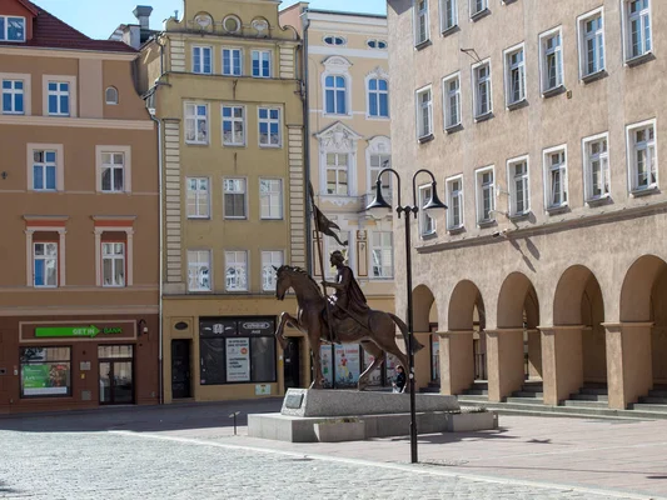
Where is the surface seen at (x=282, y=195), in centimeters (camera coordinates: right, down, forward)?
(-220, -233, 5614)

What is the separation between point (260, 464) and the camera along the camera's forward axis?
22.1 m

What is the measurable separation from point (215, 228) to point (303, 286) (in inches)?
1050

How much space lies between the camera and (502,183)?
38.6 meters

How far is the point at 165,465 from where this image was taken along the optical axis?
22506 millimetres

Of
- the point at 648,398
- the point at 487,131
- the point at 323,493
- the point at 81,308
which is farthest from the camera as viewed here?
the point at 81,308

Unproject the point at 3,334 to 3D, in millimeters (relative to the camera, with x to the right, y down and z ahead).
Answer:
(-12648, 3234, 50217)

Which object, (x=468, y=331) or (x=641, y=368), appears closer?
(x=641, y=368)

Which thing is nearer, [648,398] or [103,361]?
[648,398]

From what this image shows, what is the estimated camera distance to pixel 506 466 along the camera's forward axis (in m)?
20.2

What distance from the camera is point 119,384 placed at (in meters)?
52.2

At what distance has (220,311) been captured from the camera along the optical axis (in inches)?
2141

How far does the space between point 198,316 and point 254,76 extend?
1062 cm

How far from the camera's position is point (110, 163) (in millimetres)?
53191

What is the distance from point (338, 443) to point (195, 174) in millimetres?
29798

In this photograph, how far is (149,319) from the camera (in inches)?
2080

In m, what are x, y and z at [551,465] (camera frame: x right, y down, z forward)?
(3.35, 3.32, 20.10)

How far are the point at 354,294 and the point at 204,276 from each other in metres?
26.2

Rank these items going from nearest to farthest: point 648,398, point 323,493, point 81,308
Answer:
point 323,493, point 648,398, point 81,308

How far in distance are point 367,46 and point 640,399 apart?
29919 millimetres

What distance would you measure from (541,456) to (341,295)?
8.13m

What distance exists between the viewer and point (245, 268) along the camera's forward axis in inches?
2174

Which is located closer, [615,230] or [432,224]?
[615,230]
